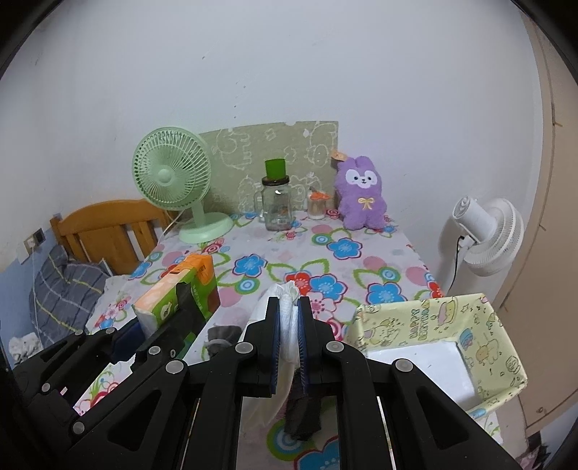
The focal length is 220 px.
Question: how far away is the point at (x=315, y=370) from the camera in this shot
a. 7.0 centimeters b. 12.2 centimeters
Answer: a

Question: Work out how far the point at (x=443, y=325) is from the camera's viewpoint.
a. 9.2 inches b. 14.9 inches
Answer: a

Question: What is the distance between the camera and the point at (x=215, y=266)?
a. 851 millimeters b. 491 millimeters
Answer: b

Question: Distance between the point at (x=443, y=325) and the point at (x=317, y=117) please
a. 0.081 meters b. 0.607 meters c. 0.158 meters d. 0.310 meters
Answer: b

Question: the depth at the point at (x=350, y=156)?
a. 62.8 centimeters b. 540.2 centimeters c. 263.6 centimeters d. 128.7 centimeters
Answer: a

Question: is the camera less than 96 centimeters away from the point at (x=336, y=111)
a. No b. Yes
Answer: b

